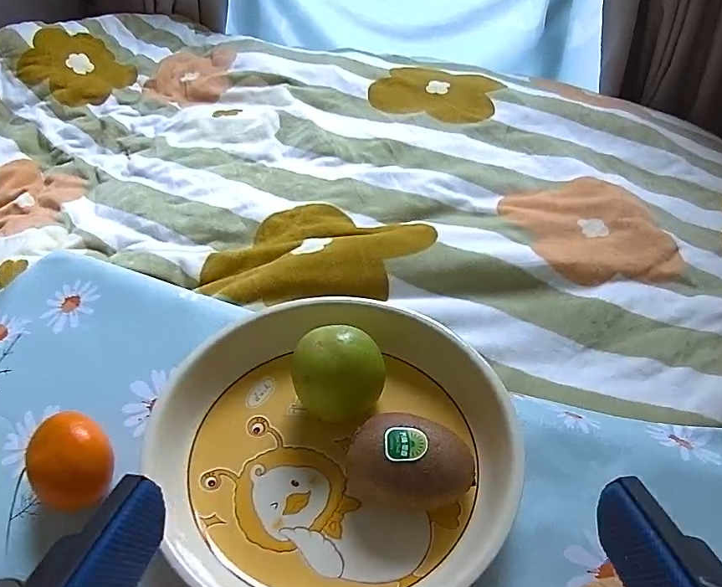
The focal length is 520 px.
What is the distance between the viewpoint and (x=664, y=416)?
479 mm

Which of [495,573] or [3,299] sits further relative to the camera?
[3,299]

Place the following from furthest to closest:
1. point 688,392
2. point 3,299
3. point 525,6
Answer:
1. point 525,6
2. point 688,392
3. point 3,299

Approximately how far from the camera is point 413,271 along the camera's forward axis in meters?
0.62

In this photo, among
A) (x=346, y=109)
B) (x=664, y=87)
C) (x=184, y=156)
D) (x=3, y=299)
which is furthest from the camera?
(x=664, y=87)

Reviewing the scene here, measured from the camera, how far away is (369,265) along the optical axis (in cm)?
62.3

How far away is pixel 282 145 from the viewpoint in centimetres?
87.7

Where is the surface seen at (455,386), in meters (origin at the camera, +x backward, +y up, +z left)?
(-0.294, -0.054, -0.055)

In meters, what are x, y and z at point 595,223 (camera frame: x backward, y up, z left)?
(-0.706, 0.109, -0.347)

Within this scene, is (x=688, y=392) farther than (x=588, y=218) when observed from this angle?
No

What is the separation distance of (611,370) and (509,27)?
111.4 centimetres

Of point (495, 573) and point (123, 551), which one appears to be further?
point (495, 573)

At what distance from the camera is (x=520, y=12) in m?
1.23

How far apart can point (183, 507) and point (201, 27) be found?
1511 mm

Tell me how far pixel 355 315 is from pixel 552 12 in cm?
129.7

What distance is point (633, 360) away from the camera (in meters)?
0.55

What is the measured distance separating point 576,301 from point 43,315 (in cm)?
58.2

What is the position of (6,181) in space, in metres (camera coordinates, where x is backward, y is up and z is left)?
(-0.812, 0.233, 0.689)

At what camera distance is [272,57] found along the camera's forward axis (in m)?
1.08

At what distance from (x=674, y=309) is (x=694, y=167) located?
46.0cm

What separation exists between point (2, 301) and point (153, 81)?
92.3 cm

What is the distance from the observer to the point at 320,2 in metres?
1.35

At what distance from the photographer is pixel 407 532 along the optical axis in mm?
242
